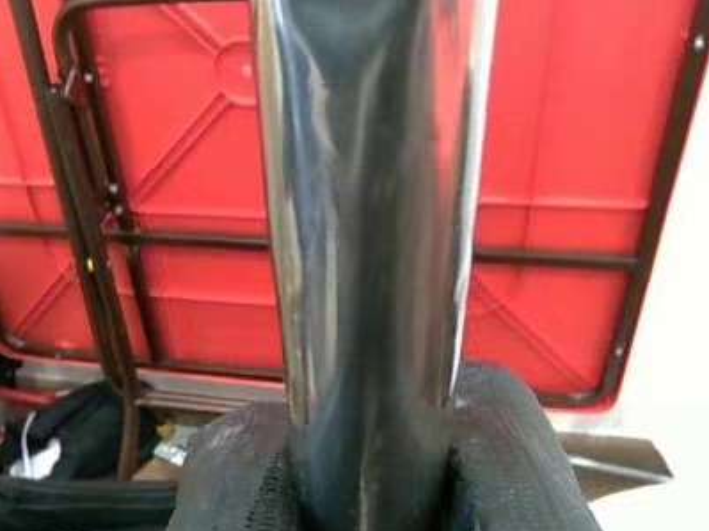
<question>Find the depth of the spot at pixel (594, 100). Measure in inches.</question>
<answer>28</answer>
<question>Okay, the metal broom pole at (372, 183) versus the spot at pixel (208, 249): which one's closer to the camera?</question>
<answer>metal broom pole at (372, 183)</answer>
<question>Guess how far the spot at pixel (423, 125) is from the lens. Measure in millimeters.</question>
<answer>62</answer>
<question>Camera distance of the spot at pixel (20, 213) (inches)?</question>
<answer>35</answer>
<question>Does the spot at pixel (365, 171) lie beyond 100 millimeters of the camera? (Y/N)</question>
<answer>N</answer>
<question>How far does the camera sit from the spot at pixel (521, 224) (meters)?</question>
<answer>0.81</answer>
